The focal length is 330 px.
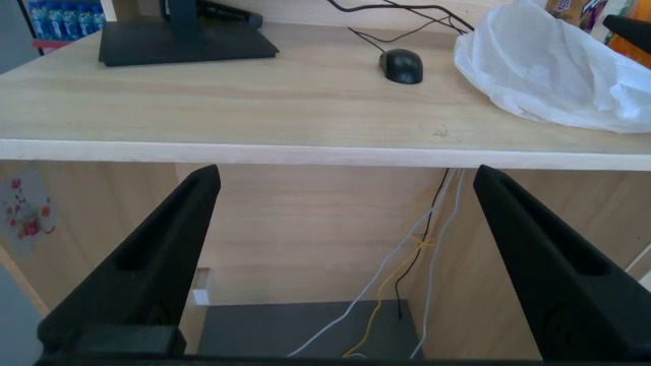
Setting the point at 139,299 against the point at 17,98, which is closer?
the point at 139,299

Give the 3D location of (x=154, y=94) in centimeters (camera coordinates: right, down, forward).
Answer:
(-18.3, -10.6, 35.2)

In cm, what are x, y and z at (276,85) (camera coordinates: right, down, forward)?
(-5.8, -12.7, 39.3)

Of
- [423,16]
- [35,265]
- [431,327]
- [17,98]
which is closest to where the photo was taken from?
[17,98]

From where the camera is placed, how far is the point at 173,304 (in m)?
0.09

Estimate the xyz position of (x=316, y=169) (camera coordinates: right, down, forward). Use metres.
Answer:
(-0.020, -0.060, 0.856)

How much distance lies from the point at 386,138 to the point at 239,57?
0.877 ft

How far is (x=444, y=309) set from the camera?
0.96 m

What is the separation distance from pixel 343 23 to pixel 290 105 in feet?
1.30

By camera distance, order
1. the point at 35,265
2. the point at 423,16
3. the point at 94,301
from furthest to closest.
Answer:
the point at 423,16
the point at 35,265
the point at 94,301

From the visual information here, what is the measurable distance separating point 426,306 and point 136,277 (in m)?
1.11

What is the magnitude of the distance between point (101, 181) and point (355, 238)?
70.7 cm

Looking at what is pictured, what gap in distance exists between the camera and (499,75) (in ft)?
1.24

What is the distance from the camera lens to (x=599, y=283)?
80mm

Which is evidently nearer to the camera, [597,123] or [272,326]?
[597,123]

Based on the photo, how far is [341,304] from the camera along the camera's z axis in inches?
46.90

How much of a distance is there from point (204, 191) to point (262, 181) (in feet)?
2.49

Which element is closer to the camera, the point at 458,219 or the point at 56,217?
the point at 56,217

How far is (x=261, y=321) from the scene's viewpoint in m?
1.14

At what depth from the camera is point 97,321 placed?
67 millimetres

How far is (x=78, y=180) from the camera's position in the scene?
44.2 centimetres

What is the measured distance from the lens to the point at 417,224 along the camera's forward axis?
977 millimetres

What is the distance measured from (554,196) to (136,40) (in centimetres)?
71.1
